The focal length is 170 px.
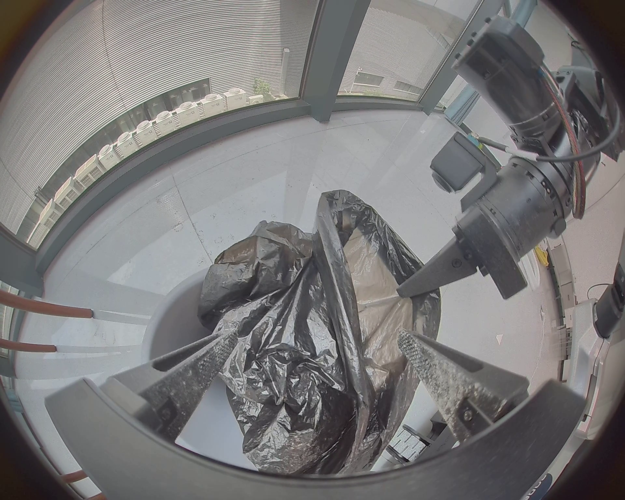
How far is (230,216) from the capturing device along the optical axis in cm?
41.9

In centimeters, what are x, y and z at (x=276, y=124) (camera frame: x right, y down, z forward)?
(-15.0, -52.2, 59.5)

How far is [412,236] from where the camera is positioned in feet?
1.74

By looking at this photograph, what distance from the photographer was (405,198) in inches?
23.25

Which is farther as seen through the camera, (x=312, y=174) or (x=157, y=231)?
(x=312, y=174)

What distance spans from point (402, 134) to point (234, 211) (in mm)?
1027

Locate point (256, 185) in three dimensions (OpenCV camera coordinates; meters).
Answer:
(-0.166, -0.193, 0.469)

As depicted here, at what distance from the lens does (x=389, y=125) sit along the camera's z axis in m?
0.82

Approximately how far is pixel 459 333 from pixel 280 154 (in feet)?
2.94

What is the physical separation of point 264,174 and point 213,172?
0.17 meters

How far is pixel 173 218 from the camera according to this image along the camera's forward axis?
1.251 ft

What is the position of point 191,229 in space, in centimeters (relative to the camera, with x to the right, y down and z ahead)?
(-31.7, -5.5, 38.4)

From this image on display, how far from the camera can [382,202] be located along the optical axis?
21.69 inches

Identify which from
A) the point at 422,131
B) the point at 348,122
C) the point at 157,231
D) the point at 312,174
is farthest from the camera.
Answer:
the point at 422,131

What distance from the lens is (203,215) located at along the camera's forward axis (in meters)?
0.41

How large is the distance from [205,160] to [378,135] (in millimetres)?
789

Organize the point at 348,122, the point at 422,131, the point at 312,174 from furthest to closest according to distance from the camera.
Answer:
the point at 422,131
the point at 348,122
the point at 312,174

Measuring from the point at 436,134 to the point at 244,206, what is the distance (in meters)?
1.55

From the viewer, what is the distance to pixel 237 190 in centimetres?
45.1

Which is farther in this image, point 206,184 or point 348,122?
point 348,122

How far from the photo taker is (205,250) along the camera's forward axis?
0.38 meters

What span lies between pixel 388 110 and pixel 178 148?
1295 millimetres

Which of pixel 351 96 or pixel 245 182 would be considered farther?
pixel 351 96
